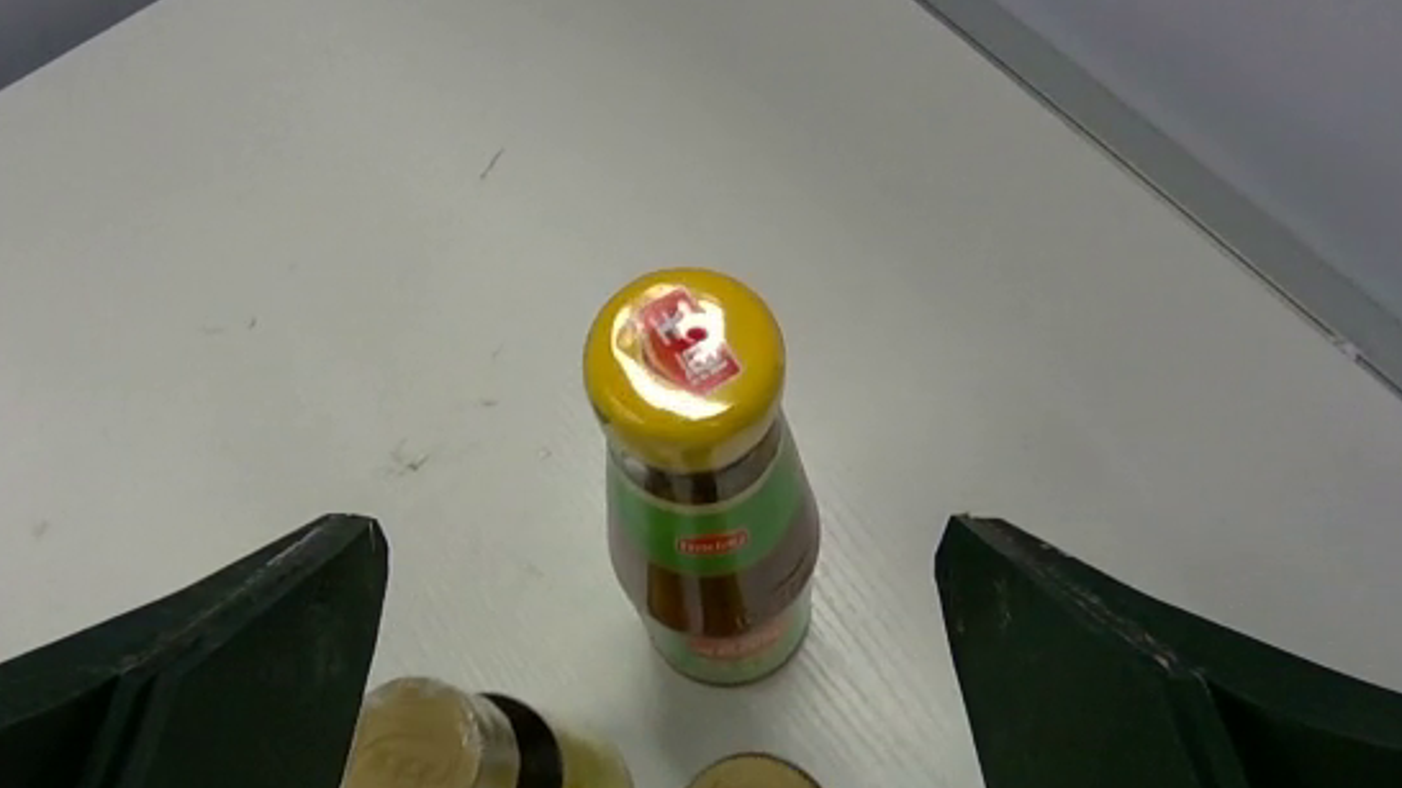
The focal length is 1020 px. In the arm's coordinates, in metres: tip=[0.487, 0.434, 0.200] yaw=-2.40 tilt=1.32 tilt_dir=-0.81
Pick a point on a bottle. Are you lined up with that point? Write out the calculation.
Bottle: pixel (463, 773)
Going straight down, the gripper lands at: (709, 729)
Offset right in the picture: about -0.036 m
Offset up in the picture: about -0.029 m
Picture right, in the arm's axes = (cos(yaw), sin(yaw)) = (cos(-2.40), sin(-2.40)) = (-0.737, -0.675)
Picture up, in the arm's axes = (-sin(yaw), cos(yaw)) = (0.675, -0.737)
Move = offset right * picture right + offset up * picture up = -0.036 * (-0.737, -0.675) + (-0.029) * (0.675, -0.737) = (0.007, 0.046) m
New position = tip + move = (0.487, 0.434) + (0.007, 0.046) = (0.494, 0.480) m
Length of the move = sqrt(0.007^2 + 0.046^2) = 0.047 m
Lined up (within 0.02 m)? 0.047 >= 0.02, so no
